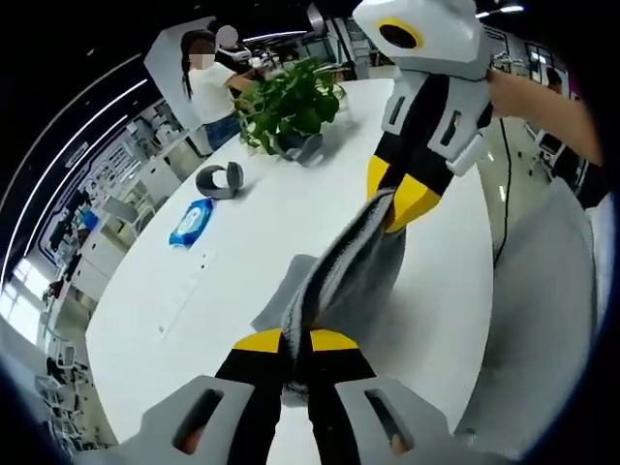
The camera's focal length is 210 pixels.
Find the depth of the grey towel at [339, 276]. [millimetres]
It's 113 mm away.

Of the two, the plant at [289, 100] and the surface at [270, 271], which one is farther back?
The plant at [289, 100] sits farther back.

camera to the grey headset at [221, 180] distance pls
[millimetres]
724 mm, roughly.

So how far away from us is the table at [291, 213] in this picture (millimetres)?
Depth: 476 mm.

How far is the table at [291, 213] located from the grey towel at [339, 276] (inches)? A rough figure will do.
They're about 15 in apart.

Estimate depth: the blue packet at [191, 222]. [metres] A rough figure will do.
The camera is 0.57 m from the blue packet at [191, 222].

